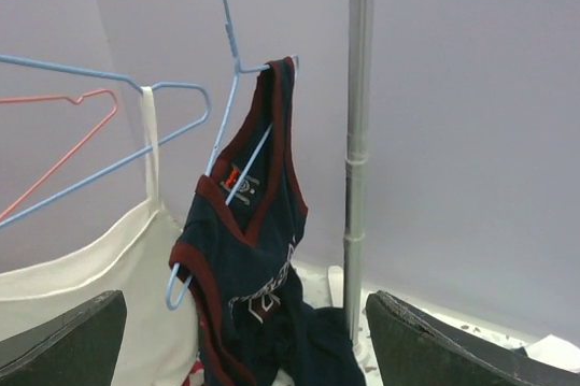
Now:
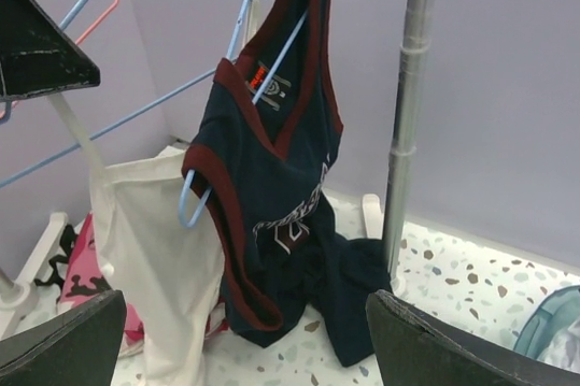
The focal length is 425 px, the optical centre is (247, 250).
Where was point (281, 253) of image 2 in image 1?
[254, 322]
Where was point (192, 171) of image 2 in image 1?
[177, 264]
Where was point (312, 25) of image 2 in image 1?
[276, 135]
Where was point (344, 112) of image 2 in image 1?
[309, 195]
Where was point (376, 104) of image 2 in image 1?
[335, 190]
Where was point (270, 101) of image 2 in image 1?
[242, 197]
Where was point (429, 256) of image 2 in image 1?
hidden
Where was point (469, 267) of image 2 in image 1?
hidden
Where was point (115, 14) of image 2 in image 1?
[107, 108]
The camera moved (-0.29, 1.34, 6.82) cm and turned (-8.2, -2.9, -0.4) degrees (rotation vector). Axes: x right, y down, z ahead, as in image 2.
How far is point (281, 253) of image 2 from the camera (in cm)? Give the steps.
Same point in image 1: (254, 322)
Lens distortion: small
Without the rotation = (254, 322) rotated by (8.2, 2.9, 0.4) degrees = (275, 261)
Disparity in y = 261 - 253 = 8 px, too small to triangulate
Depth: about 58.0 cm
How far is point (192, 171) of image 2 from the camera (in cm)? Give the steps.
Same point in image 1: (177, 264)
Lens distortion: small
Without the rotation = (177, 264) rotated by (8.2, 2.9, 0.4) degrees = (199, 203)
Disparity in y = 203 - 171 = 32 px
Pixels from centre = 203 - 250 = -47 px
Depth = (focal length * move down - pixels from centre * move ahead) / disparity = (425 * 1.34 - (-47) * 6.82) / 32 = (569.5 - (-320.54)) / 32 = 890.04 / 32 = 27.8 cm
